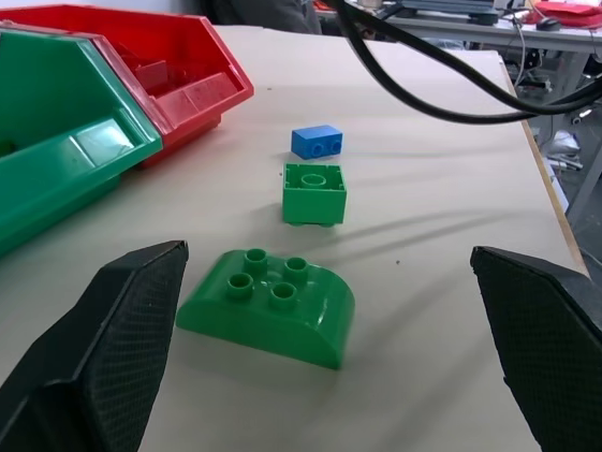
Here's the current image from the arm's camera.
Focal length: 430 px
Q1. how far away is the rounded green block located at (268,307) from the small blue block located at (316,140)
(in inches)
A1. Just about 6.6 inches.

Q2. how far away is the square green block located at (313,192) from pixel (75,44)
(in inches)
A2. Just about 5.7 inches.

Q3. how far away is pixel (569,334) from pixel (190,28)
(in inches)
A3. Just about 12.9 inches.

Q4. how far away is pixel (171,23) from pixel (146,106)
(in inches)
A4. Just about 5.1 inches.

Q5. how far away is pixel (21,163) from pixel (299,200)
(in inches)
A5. Just about 4.8 inches.

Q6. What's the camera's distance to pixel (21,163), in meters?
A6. It's 0.172 meters away.

